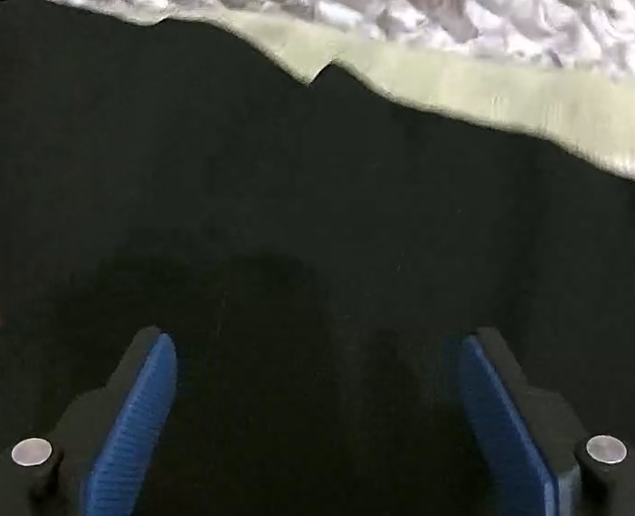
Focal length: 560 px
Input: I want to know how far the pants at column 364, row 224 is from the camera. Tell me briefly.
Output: The estimated depth of the pants at column 364, row 224 from the camera is 20.7 centimeters.
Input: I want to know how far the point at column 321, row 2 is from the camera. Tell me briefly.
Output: The estimated depth of the point at column 321, row 2 from the camera is 32.3 centimeters.
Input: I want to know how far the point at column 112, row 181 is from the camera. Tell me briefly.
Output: The estimated depth of the point at column 112, row 181 from the camera is 23.6 centimeters.
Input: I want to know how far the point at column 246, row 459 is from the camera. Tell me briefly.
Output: The estimated depth of the point at column 246, row 459 from the camera is 16.8 centimeters.
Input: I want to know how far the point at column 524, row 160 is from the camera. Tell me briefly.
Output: The estimated depth of the point at column 524, row 160 from the camera is 21.6 centimeters.
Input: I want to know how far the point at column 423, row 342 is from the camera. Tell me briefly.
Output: The estimated depth of the point at column 423, row 342 from the camera is 18.3 centimeters.
